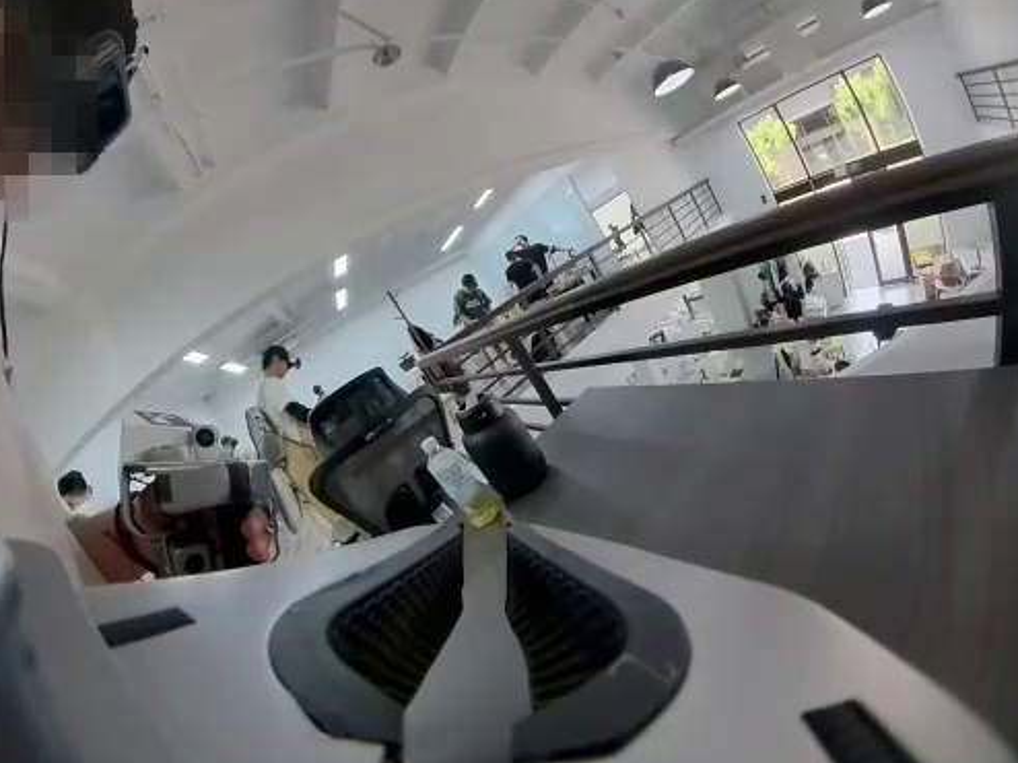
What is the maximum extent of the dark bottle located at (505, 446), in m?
0.21 m
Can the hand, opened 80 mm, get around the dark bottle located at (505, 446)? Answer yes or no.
No
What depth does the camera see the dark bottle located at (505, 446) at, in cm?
57 cm
